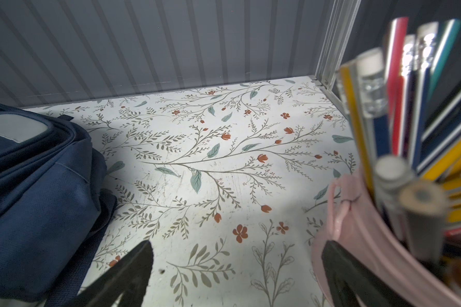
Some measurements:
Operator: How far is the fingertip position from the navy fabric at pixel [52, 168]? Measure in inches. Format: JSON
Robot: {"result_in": 7.5}
